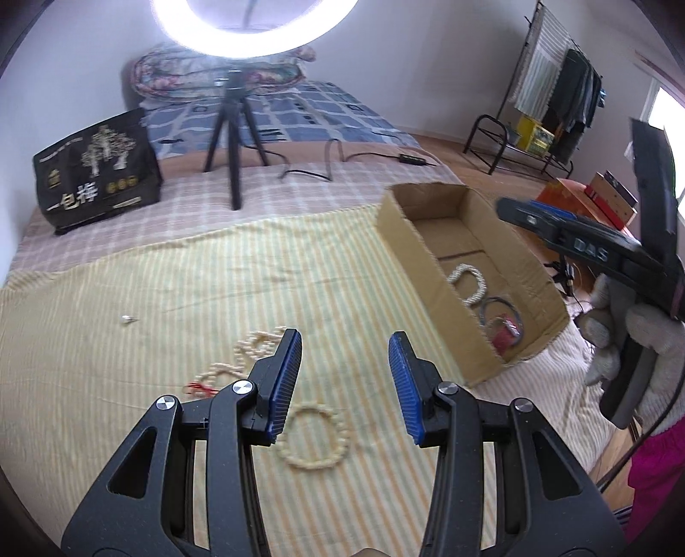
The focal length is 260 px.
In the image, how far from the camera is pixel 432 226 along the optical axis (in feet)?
1.239

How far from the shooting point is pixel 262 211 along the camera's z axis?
0.343m

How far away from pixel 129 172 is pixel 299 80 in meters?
0.893

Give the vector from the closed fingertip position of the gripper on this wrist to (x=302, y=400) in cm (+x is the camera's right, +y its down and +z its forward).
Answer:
(-3.3, 7.3, 6.7)

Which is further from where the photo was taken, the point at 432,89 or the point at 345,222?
the point at 432,89

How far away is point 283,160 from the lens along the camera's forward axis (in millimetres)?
451

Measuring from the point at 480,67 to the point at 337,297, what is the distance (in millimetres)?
2176

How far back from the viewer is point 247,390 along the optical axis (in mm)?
73

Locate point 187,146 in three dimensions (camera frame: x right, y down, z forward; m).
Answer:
(-0.347, -0.275, 0.465)

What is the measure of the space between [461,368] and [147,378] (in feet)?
0.994

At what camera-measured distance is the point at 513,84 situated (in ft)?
3.931

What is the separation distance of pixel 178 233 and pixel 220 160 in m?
0.205

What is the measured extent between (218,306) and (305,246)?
0.125 m

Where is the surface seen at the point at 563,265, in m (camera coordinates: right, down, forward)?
(0.933, -0.021, 0.830)

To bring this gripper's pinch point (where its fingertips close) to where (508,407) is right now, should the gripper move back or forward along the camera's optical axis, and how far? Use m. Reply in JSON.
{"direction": "back", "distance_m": 0.063}

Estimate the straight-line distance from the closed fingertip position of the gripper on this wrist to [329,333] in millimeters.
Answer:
117

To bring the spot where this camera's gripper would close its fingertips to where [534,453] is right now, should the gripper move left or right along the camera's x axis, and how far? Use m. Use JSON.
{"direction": "right", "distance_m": 0.051}

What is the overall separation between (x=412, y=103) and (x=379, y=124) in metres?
1.112

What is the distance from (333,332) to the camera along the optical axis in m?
0.246

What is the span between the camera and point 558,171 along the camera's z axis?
2105 mm

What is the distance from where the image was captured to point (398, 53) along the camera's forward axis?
4.026 feet

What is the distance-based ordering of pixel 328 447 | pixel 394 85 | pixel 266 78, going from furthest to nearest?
pixel 394 85 > pixel 266 78 > pixel 328 447

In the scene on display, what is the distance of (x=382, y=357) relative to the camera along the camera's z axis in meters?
0.236

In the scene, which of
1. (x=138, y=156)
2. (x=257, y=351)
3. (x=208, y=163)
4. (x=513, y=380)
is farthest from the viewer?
(x=208, y=163)

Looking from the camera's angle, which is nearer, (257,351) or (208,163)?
(257,351)

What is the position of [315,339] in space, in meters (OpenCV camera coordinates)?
(-0.026, 0.064, 0.238)

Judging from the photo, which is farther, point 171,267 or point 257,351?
point 171,267
